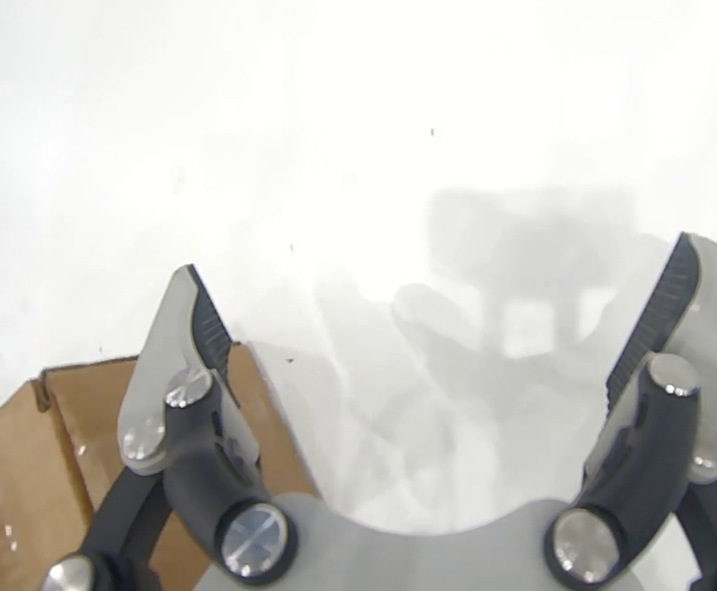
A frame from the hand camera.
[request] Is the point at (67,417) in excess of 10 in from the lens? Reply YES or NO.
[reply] NO.
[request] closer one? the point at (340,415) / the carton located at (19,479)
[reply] The carton located at (19,479).
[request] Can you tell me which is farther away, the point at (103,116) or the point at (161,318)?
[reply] The point at (103,116).
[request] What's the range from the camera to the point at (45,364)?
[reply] About 10.8 in.
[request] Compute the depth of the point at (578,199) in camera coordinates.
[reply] About 5.6 in.
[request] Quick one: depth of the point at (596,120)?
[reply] About 5.4 in.
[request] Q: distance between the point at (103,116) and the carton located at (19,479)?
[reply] About 7.8 in.
